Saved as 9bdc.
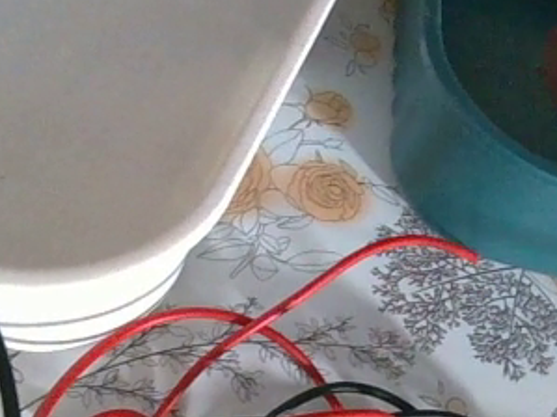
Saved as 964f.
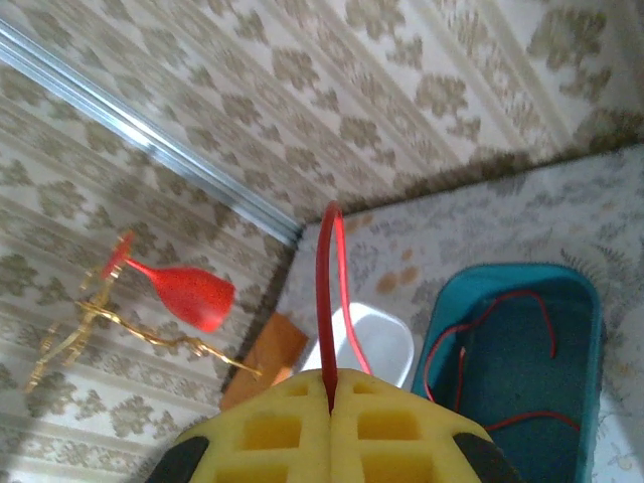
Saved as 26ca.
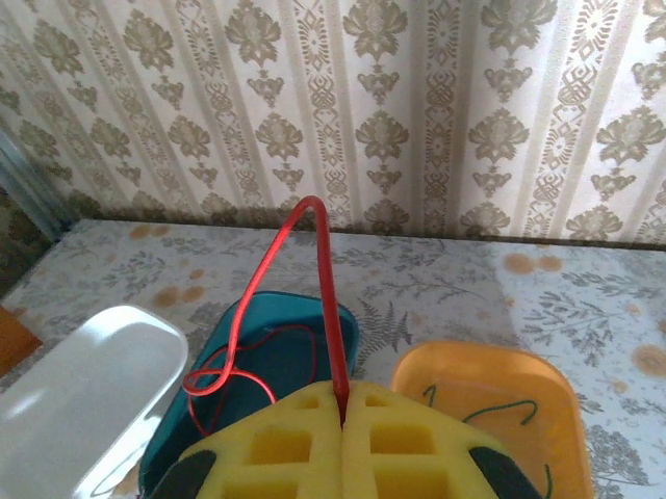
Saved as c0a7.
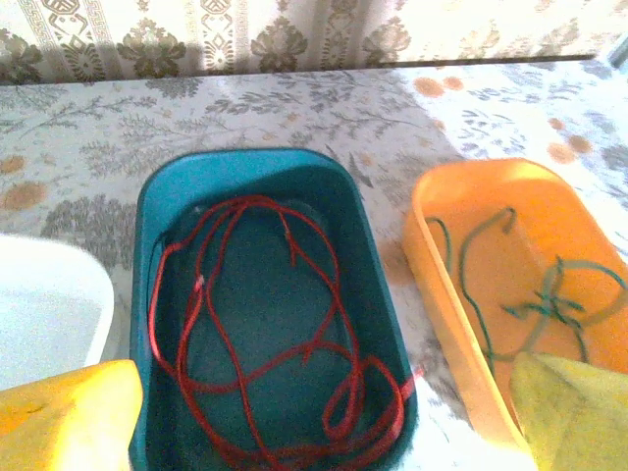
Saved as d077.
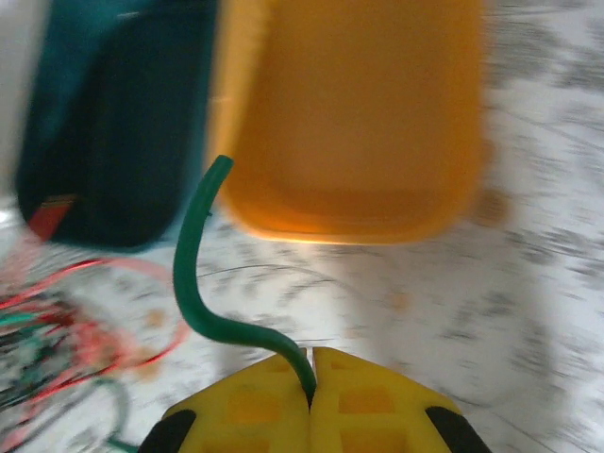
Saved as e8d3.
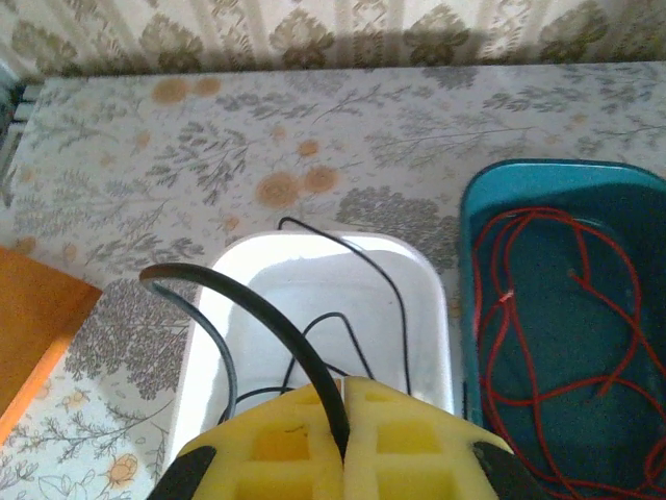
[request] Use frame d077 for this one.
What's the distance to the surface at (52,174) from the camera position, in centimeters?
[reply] 30.9 cm
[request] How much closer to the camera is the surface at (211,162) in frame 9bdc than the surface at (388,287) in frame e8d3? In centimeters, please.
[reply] 5.8 cm
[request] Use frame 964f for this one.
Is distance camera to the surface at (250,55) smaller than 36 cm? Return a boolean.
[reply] false
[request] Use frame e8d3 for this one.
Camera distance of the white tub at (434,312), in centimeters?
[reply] 26.0 cm
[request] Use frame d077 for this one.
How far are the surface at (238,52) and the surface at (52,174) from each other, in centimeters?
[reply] 19.2 cm
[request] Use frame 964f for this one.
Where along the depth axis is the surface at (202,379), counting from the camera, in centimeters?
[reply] 76.8 cm
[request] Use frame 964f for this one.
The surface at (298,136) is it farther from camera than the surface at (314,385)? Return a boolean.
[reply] true
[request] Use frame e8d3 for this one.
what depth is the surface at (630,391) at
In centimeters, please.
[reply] 29.0 cm
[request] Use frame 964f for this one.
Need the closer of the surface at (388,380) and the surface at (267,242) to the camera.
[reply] the surface at (388,380)
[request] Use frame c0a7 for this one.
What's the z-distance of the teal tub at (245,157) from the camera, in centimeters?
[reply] 30.9 cm
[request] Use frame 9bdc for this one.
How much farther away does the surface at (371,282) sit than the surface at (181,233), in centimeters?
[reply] 8.2 cm
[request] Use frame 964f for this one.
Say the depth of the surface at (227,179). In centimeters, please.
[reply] 82.3 cm
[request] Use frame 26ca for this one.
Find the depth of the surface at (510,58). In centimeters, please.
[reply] 42.4 cm
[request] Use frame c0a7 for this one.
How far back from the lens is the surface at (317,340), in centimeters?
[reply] 30.0 cm
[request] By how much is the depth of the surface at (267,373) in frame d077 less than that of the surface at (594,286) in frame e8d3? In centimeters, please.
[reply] 24.7 cm
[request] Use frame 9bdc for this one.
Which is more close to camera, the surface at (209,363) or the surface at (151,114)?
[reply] the surface at (209,363)
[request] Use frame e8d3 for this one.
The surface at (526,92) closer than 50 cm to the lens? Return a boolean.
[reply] true
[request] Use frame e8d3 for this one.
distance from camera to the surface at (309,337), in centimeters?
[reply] 31.6 cm
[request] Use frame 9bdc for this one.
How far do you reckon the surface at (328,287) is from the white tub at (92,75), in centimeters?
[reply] 11.3 cm
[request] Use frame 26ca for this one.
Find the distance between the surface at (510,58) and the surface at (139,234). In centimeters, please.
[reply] 62.3 cm
